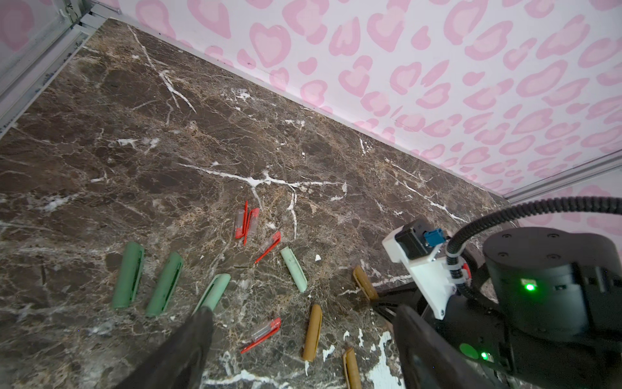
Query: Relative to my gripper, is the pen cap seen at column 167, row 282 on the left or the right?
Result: Left
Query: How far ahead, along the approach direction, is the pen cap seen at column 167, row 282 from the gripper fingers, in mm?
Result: 100 millimetres
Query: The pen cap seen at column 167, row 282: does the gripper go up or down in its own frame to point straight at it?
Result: Down
